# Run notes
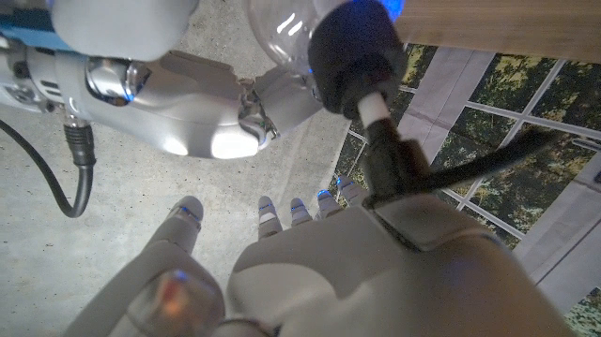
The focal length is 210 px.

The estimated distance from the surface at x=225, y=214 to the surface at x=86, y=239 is 19 in.
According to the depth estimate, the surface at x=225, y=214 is 36 in from the camera.
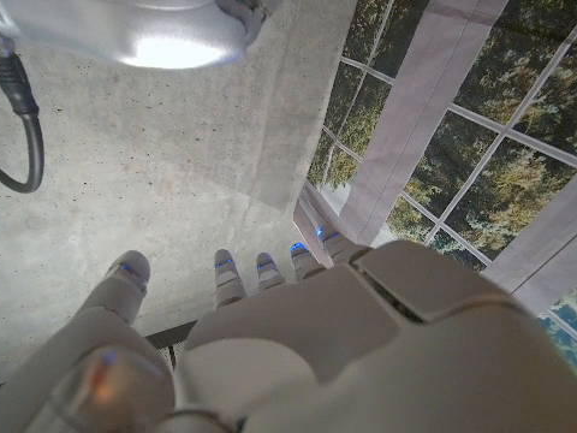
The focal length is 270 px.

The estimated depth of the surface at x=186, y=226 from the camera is 38 in.
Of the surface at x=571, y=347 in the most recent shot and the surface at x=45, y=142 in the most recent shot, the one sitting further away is the surface at x=45, y=142 in the most recent shot.
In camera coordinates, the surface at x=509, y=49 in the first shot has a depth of 17 in.
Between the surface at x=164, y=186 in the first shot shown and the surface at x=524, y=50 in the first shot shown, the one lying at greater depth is the surface at x=164, y=186 in the first shot shown.
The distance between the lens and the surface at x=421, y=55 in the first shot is 25 in.
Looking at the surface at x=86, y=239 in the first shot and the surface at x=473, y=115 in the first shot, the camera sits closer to the surface at x=473, y=115 in the first shot.
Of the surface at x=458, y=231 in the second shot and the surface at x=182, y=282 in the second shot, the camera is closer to the surface at x=458, y=231 in the second shot.
